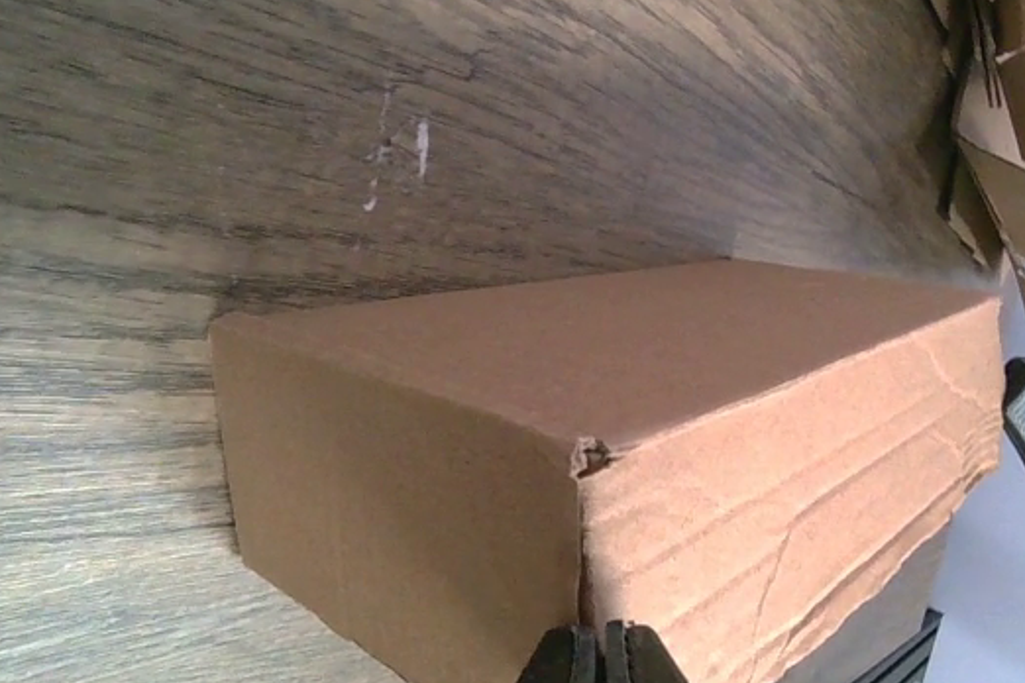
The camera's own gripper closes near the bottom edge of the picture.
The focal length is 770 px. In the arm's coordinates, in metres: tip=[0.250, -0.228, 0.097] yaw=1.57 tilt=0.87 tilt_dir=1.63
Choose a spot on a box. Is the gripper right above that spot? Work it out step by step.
Box: at (707, 452)
Where the gripper would land: (467, 590)
Gap right in the image ≈ 0.026 m
Gap up in the image ≈ 0.019 m
Image right, in the arm's axes = (cos(yaw), sin(yaw)) = (cos(1.57), sin(1.57)) = (0.001, 1.000)
Image up, in the arm's axes = (-sin(yaw), cos(yaw)) = (-1.000, 0.001)
Move = gap right · image right + gap up · image up = 0.026 · (0.001, 1.000) + 0.019 · (-1.000, 0.001) = (-0.019, 0.026) m
Goal = tip + move = (0.250, -0.228) + (-0.019, 0.026) = (0.231, -0.202) m
Distance to move = √((-0.019)² + 0.026²) = 0.032 m
Lined up (within 0.02 m)? 0.032 ≥ 0.02, so no
